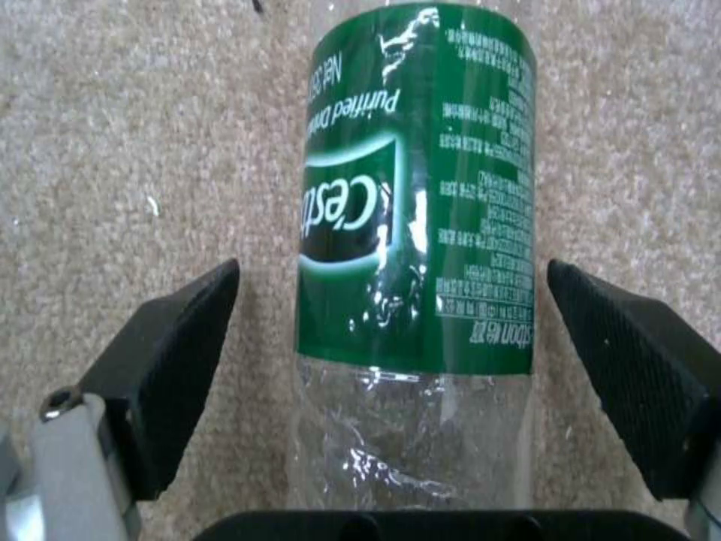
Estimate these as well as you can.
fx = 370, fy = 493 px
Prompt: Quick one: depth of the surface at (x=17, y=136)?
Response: 12.8 cm

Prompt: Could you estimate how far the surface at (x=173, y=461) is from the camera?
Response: 7.9 cm

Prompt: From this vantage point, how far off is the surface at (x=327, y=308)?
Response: 7.7 cm

